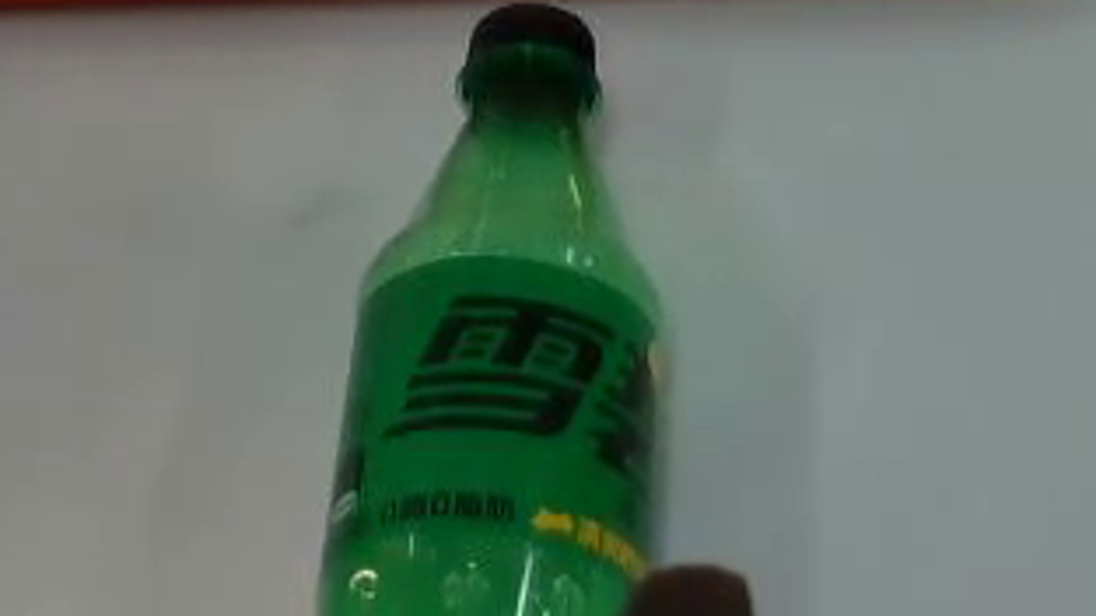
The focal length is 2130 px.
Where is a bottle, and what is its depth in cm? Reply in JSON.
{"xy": [484, 530], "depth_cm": 37.2}
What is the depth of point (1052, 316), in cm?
46.6
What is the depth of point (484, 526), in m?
0.37
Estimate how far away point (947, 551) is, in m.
0.43
